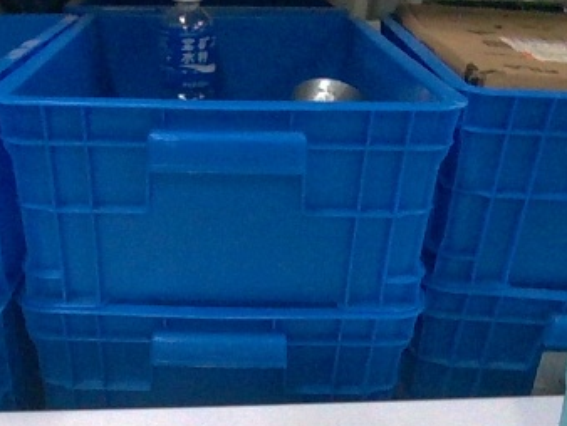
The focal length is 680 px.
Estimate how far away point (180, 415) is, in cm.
49.3
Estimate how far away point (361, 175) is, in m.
0.46
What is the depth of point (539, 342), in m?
0.57
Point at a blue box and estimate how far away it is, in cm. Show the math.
Pixel: (254, 197)
Opposite edges: (13, 155), (441, 161)
Apparent size = √((441 − 13)² + (161 − 155)²) = 428 px
Physical size ≈ 29.1 cm
Depth = focal length × physical size ÷ apparent size = 680 × 29.1 ÷ 428 = 46.2 cm
